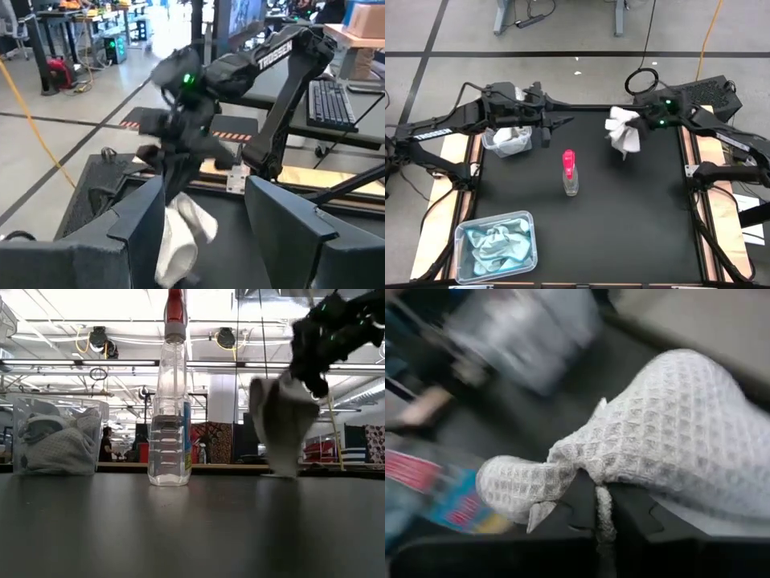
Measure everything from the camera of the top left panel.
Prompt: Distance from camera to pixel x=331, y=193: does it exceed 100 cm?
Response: No

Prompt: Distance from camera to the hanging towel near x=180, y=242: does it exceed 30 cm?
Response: Yes

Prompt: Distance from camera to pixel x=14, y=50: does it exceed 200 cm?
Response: Yes

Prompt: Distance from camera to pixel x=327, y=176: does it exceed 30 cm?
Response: Yes

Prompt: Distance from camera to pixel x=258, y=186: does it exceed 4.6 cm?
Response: Yes

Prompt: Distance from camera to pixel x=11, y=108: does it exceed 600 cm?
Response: No

